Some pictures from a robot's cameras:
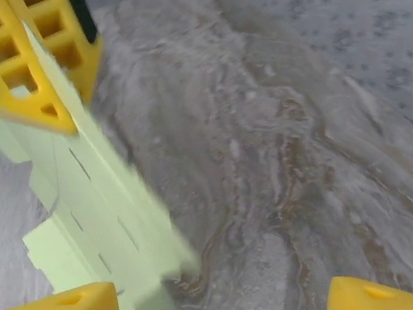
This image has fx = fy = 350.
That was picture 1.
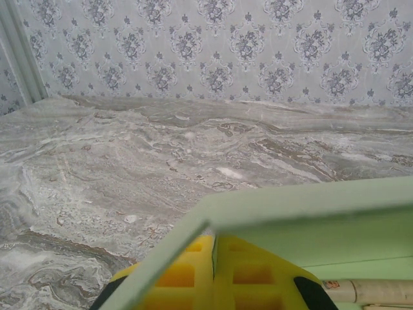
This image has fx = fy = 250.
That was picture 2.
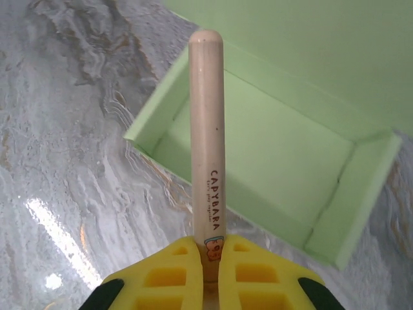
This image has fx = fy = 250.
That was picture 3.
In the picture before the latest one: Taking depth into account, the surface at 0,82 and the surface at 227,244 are 65.3 cm apart.
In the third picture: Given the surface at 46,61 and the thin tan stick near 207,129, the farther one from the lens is the surface at 46,61.
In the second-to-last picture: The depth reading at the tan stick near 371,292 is 13.5 cm.
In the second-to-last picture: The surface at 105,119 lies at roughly 43.2 cm from the camera.
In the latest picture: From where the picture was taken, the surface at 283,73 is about 18.6 cm away.
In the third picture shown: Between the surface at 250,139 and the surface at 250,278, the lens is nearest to the surface at 250,278.
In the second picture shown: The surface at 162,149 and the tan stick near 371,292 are 25.9 cm apart.
